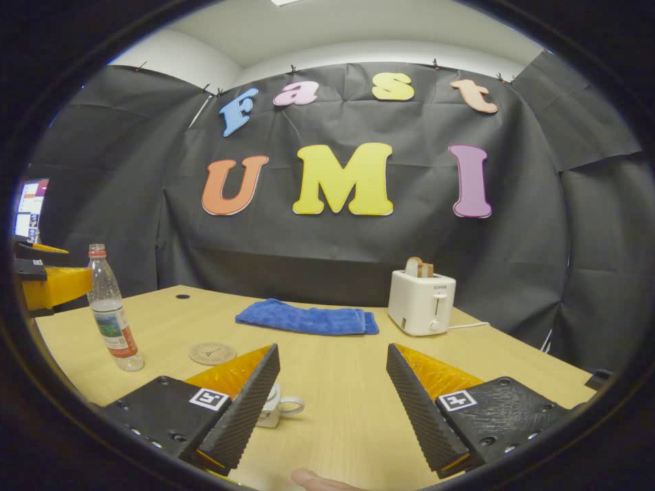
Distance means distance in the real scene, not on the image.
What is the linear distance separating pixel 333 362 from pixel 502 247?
27.28 inches

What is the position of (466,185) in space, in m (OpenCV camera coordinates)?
(0.469, -0.244, 0.642)

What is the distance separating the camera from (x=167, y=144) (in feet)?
2.67

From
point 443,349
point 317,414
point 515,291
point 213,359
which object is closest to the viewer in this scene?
point 317,414

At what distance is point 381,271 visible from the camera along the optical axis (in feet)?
2.44

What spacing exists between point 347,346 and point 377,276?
13.95 inches

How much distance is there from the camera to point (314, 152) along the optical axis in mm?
818

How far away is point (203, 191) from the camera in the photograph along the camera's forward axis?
91.8cm

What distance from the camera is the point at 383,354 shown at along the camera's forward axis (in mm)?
402

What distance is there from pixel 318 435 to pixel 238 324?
1.389ft

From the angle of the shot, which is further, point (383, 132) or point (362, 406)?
point (383, 132)

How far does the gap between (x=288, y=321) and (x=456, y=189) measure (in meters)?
0.71

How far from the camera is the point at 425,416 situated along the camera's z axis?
0.06m

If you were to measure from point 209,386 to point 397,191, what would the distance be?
2.539 feet

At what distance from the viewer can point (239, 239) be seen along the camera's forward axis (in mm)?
860

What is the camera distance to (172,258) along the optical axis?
94.6 cm

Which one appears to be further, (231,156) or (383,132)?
(231,156)

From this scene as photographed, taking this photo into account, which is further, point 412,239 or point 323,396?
point 412,239

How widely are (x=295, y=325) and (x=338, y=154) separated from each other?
2.265 feet

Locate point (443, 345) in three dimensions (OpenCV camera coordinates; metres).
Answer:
(0.269, 0.255, 0.421)

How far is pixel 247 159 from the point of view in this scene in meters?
0.90

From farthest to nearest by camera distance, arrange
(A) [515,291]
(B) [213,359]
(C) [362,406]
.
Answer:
1. (A) [515,291]
2. (B) [213,359]
3. (C) [362,406]

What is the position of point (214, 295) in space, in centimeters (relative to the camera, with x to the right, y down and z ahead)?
(-46.2, 22.1, 81.3)
